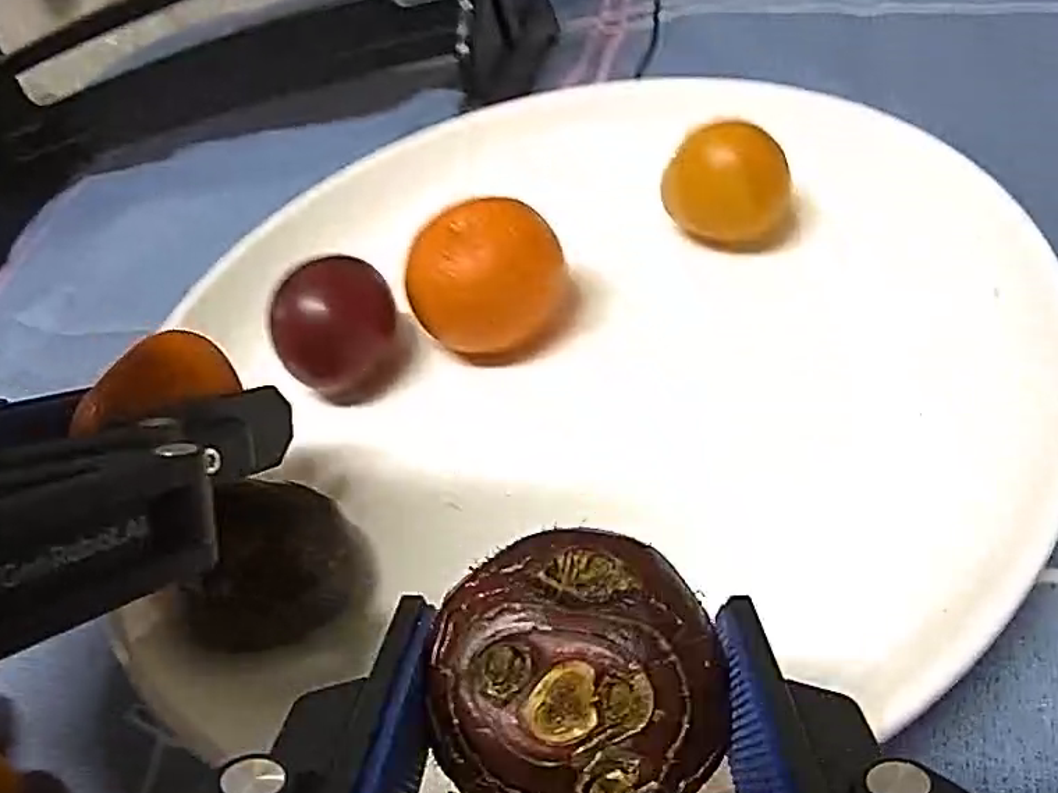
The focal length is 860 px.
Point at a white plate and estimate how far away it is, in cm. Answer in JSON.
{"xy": [848, 419], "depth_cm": 20.3}
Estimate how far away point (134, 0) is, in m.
0.369
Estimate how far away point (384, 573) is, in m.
0.204
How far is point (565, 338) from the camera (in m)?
0.248
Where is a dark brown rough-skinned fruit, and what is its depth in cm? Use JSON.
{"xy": [577, 683], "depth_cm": 10.2}
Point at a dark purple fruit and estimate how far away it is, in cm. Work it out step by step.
Position in the image: (337, 326)
Opposite edges: (297, 267), (375, 384)
Apparent size = √((375 − 297)² + (384 − 267)²) = 141 px
Physical size ≈ 4.1 cm
Depth = focal length × physical size ÷ apparent size = 860 × 4.1 ÷ 141 = 25.0 cm
